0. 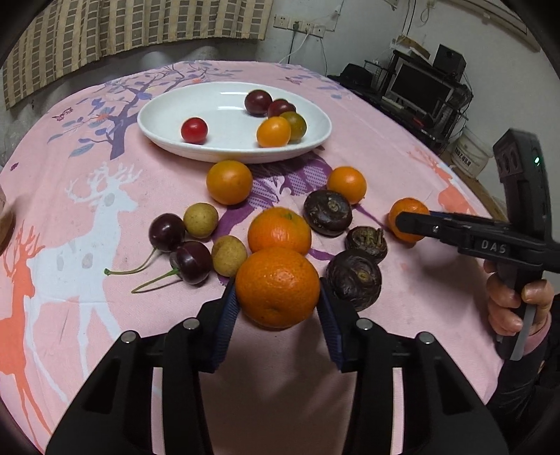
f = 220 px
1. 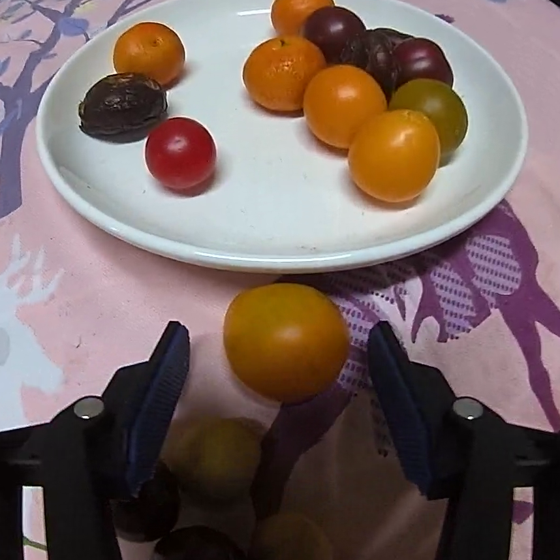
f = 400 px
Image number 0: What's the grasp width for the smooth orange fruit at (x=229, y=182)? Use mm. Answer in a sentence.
A grasp on the smooth orange fruit at (x=229, y=182) requires a jaw opening of about 37 millimetres.
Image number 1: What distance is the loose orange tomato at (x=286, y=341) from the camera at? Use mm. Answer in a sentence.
The scene depth at the loose orange tomato at (x=286, y=341) is 110 millimetres.
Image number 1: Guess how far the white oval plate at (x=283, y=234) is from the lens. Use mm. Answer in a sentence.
The distance from the camera to the white oval plate at (x=283, y=234) is 160 millimetres.
